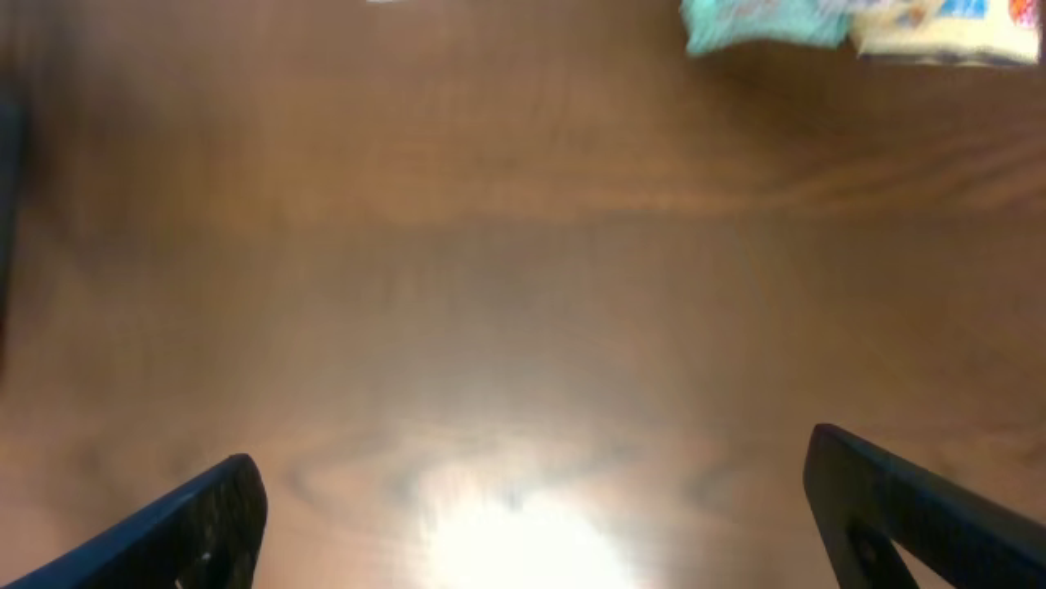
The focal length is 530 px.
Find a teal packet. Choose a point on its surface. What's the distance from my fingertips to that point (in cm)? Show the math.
Where the fingertips would meet: at (517, 487), depth ≈ 9.5 cm
Teal packet: at (793, 25), depth ≈ 38.1 cm
Ahead = object depth − fingertip depth = 38.1 − 9.5 = 28.6 cm
Right of the fingertips ≈ 20.0 cm
Down from the fingertips ≈ -22.8 cm
Total distance = √(ahead² + right² + down²) = √(28.6² + 20.0² + (-22.8)²) = 41.7 cm
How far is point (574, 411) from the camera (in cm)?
41.6
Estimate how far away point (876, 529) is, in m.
0.08
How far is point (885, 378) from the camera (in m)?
0.38
